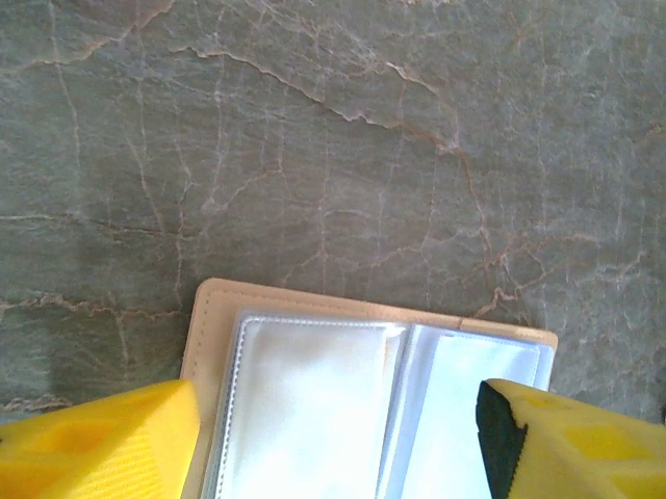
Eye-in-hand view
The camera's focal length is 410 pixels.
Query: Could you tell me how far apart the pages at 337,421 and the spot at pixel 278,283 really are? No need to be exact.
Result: approximately 0.05 meters
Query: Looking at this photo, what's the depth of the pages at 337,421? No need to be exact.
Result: approximately 0.13 meters
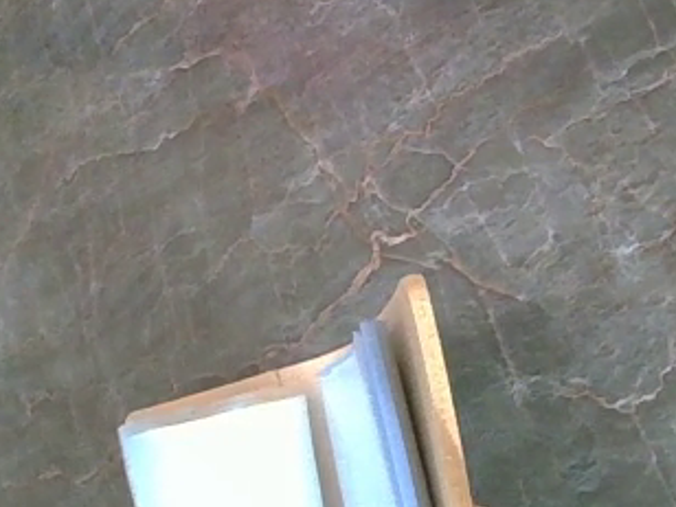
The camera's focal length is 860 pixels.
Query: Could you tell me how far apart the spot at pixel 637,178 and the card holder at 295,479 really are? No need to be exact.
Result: approximately 0.10 meters
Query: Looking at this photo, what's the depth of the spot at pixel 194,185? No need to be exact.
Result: approximately 0.27 meters
